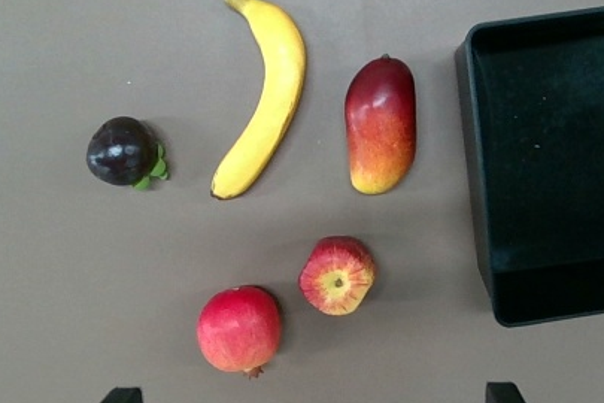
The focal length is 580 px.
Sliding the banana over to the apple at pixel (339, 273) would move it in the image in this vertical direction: down.
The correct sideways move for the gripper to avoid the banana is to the right.
